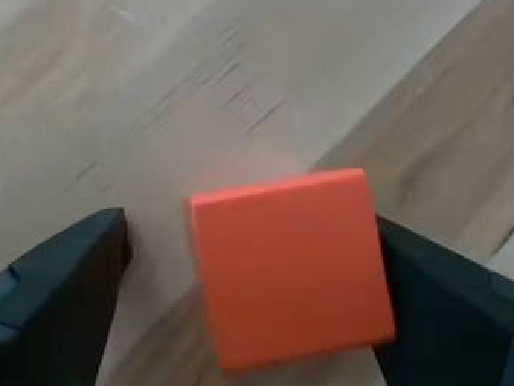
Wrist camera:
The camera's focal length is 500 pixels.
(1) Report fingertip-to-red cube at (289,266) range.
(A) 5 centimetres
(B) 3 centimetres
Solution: B
